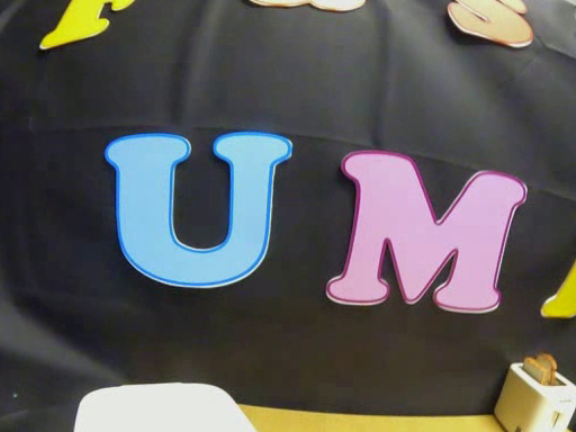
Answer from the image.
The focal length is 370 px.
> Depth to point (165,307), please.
Looks like 64.9 centimetres.
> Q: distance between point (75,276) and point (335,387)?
It's about 61.2 centimetres.
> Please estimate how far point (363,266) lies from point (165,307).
38.7 centimetres
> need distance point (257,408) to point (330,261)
My estimate is 43.2 centimetres.
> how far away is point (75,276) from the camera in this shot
It's 64.1 centimetres away.
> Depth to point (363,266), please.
It's 62.2 centimetres away.
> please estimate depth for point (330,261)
Roughly 62.5 centimetres from the viewpoint.
